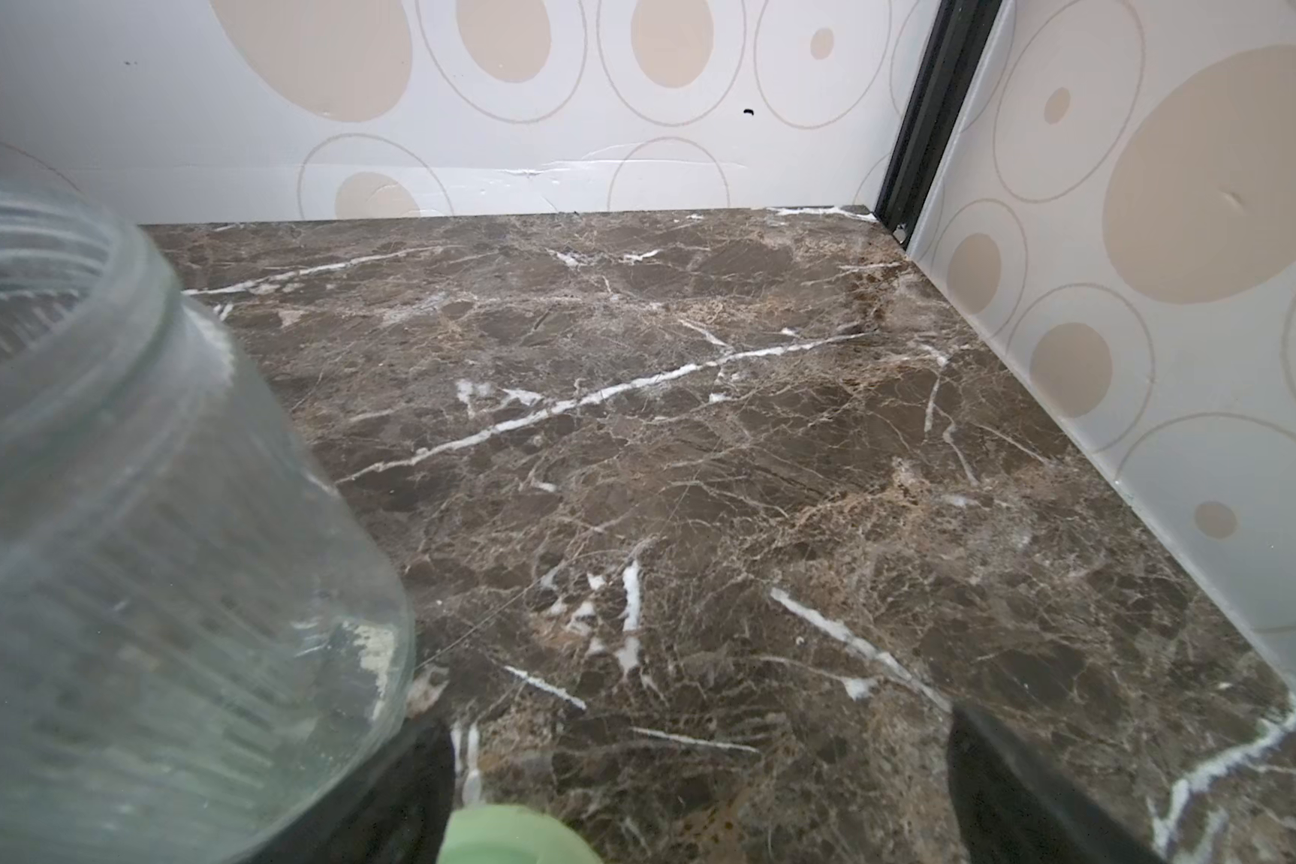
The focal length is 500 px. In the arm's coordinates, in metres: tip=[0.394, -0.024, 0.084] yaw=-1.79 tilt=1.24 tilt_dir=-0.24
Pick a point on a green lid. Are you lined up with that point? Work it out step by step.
Green lid: pixel (509, 855)
Spot straight below the gripper: (686, 818)
Offset right in the image ≈ -0.045 m
Offset up in the image ≈ -0.010 m
Image right, in the arm's axes = (cos(yaw), sin(yaw)) = (cos(-1.79), sin(-1.79)) = (-0.217, -0.976)
Image up, in the arm's axes = (-sin(yaw), cos(yaw)) = (0.976, -0.217)
Move = offset right · image right + offset up · image up = -0.045 · (-0.217, -0.976) + (-0.010) · (0.976, -0.217) = (0.000, 0.046) m
Target = tip + move = (0.394, -0.024) + (0.000, 0.046) = (0.394, 0.022) m
Distance to move = √(0.000² + 0.046²) = 0.046 m
Lined up (within 0.02 m)? 0.046 ≥ 0.02, so no
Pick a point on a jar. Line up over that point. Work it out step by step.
Jar: pixel (199, 611)
Spot straight below the gripper: (686, 818)
Offset right in the image ≈ -0.078 m
Offset up in the image ≈ 0.006 m
Image right, in the arm's axes = (cos(yaw), sin(yaw)) = (cos(-1.79), sin(-1.79)) = (-0.217, -0.976)
Image up, in the arm's axes = (-sin(yaw), cos(yaw)) = (0.976, -0.217)
Move = offset right · image right + offset up · image up = -0.078 · (-0.217, -0.976) + 0.006 · (0.976, -0.217) = (0.023, 0.075) m
Target = tip + move = (0.394, -0.024) + (0.023, 0.075) = (0.417, 0.051) m
Distance to move = √(0.023² + 0.075²) = 0.078 m
Lined up before the move (within 0.02 m)? 0.078 ≥ 0.02, so no
